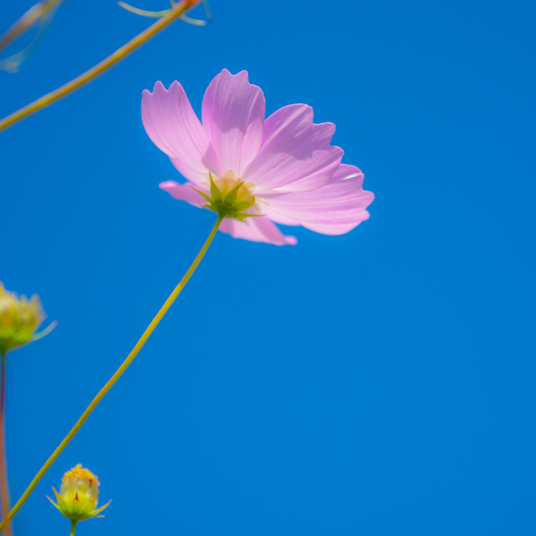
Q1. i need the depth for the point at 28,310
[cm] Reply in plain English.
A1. 18.7 cm or so.

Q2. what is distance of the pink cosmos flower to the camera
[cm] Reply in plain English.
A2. Roughly 20.2 cm.

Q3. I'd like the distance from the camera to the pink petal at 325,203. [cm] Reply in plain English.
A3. I'd say 20.9 cm.

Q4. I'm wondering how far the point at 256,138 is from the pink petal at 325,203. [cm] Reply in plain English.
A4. approx 2.9 cm

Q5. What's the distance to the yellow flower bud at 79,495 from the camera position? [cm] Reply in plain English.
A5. Close to 19.8 cm.

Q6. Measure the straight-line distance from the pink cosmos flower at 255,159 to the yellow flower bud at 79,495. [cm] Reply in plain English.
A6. 10.4 cm or so.

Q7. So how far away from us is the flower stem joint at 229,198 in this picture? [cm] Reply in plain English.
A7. It's 21.4 cm away.

